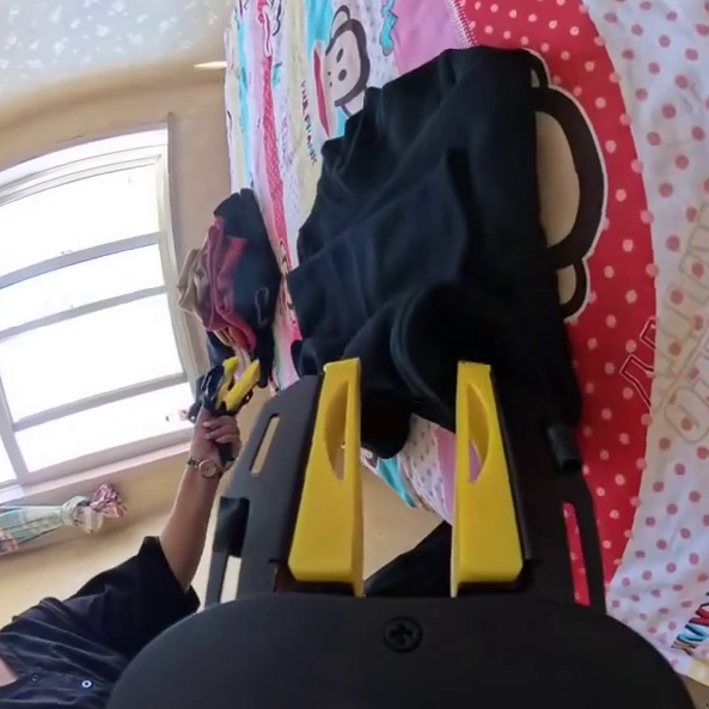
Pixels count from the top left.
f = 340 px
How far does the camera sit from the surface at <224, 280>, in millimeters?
769

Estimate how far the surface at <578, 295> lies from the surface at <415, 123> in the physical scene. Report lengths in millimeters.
190

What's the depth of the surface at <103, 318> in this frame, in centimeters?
145.9

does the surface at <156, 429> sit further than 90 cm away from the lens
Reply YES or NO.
YES.

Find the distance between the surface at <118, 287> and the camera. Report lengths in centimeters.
148.0

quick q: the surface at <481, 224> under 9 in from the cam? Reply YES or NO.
YES.

